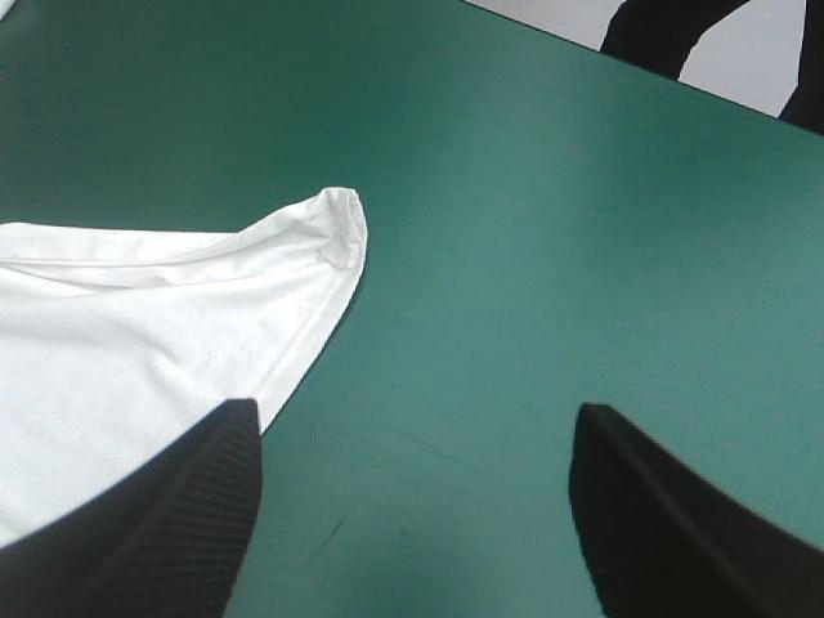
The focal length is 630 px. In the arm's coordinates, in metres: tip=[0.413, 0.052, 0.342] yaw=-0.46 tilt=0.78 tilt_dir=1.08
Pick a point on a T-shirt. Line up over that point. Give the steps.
T-shirt: at (128, 321)
Going straight down, the gripper lands at: (393, 523)
Offset right in the picture ≈ -0.169 m
Offset up in the picture ≈ 0.116 m
Picture right, in the arm's axes = (cos(yaw), sin(yaw)) = (cos(-0.46), sin(-0.46)) = (0.896, -0.444)
Picture up, in the arm's axes = (-sin(yaw), cos(yaw)) = (0.444, 0.896)
Move = offset right · picture right + offset up · picture up = -0.169 · (0.896, -0.444) + 0.116 · (0.444, 0.896) = (-0.100, 0.179) m
New position = tip + move = (0.413, 0.052) + (-0.100, 0.179) = (0.313, 0.231) m
Distance to move = √((-0.100)² + 0.179²) = 0.205 m
Already lined up (within 0.02 m)? 0.205 ≥ 0.02, so no
